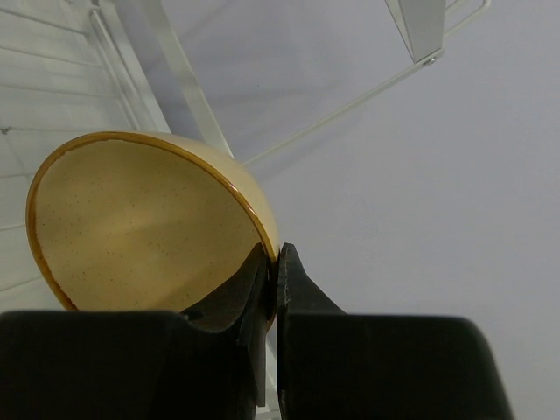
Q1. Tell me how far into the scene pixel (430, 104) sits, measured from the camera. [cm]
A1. Somewhere near 30 cm.

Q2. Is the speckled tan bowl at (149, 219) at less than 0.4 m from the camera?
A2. Yes

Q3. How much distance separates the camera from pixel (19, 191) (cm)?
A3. Around 21 cm.

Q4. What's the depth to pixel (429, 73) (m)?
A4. Estimated at 0.29 m.

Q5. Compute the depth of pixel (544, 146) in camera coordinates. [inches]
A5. 11 in, roughly.

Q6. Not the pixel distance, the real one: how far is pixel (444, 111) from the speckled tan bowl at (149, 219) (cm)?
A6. ~26 cm

